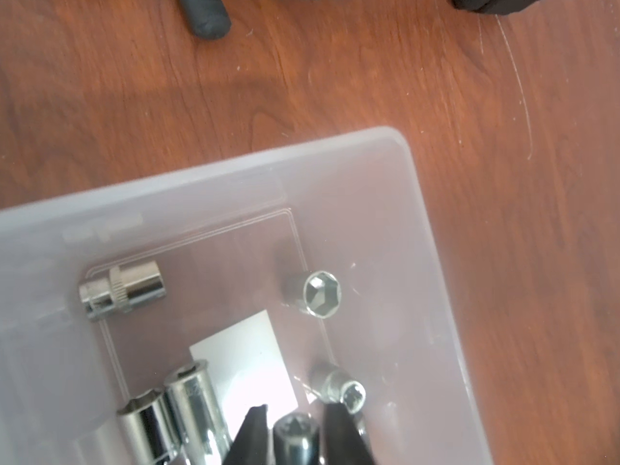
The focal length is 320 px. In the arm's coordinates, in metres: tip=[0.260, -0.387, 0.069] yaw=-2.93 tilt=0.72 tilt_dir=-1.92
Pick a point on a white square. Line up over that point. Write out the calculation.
White square: pixel (244, 358)
Going straight down, the gripper lands at: (249, 366)
Error right in the picture ≈ -0.003 m
Error up in the picture ≈ 0.003 m
Picture right, in the arm's axes = (cos(yaw), sin(yaw)) = (cos(-2.93), sin(-2.93)) = (-0.978, -0.210)
Picture up, in the arm's axes = (-sin(yaw), cos(yaw)) = (0.210, -0.978)
Move = error right × picture right + error up × picture up = -0.003 × (-0.978, -0.210) + 0.003 × (0.210, -0.978) = (0.004, -0.002) m
Target = tip + move = (0.260, -0.387) + (0.004, -0.002) = (0.264, -0.389) m
Length of the move = √(0.004² + (-0.002)²) = 0.004 m
Already lined up (within 0.02 m)? 0.004 < 0.02, so yes
